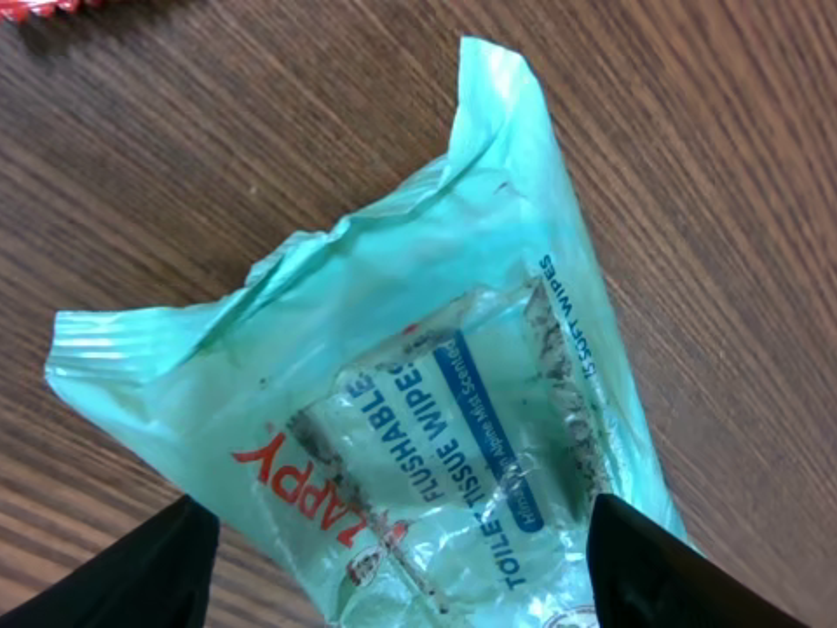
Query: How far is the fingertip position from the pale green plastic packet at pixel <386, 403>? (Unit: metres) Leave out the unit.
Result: 0.024
